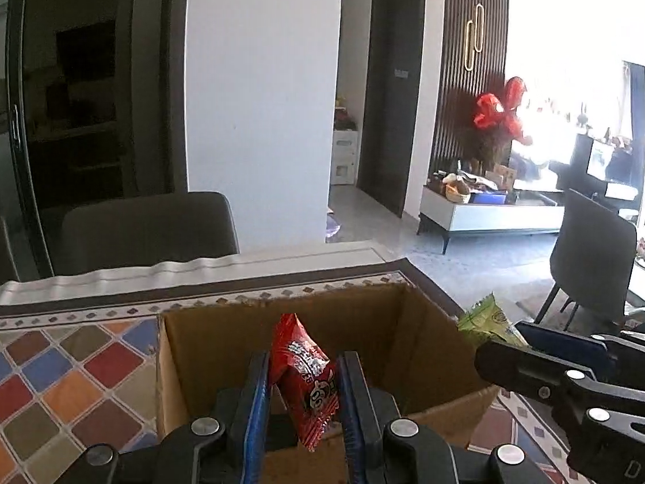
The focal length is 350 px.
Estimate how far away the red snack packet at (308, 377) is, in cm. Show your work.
True size ≈ 2.0 cm
Opposite edges: (280, 392), (333, 364)
Apparent size = sqrt((333 - 280)^2 + (392 - 364)^2) = 60 px
Depth = focal length * true size / apparent size = 350 * 2.0 / 60 = 11.7 cm
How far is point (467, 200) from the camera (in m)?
2.178
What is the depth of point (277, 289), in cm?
59.1
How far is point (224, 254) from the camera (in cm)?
70.4
